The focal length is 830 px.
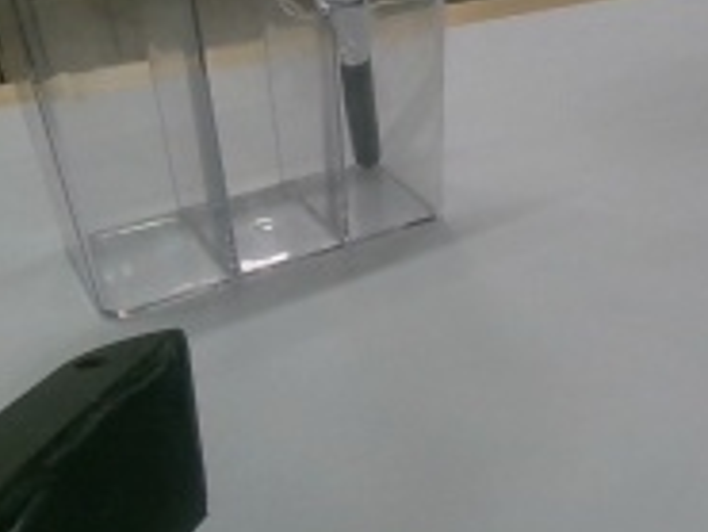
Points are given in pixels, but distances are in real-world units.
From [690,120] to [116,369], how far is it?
1.213ft

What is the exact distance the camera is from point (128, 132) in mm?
250

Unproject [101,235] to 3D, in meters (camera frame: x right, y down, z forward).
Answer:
(-0.072, -0.009, 0.262)

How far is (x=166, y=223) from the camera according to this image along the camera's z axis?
26.9 cm

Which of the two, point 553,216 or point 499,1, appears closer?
point 553,216

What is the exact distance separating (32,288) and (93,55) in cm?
9.6

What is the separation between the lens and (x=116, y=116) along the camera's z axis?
9.70 inches

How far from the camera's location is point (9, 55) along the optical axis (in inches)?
10.21

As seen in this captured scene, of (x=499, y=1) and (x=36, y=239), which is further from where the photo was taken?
(x=499, y=1)

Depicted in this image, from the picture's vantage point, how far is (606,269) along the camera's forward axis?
287 millimetres

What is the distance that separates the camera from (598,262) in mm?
292

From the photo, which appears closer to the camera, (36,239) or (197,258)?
(197,258)

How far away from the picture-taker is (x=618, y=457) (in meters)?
0.213

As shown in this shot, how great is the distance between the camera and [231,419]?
0.237 m

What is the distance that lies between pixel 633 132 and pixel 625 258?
0.374ft

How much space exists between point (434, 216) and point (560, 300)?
0.219 feet

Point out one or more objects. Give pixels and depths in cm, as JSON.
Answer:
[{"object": "black makeup brush", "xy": [346, 21], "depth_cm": 26.2}, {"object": "organizer", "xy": [208, 93], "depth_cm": 25.4}]

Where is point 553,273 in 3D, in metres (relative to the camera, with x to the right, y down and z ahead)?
(0.070, 0.003, 0.287)
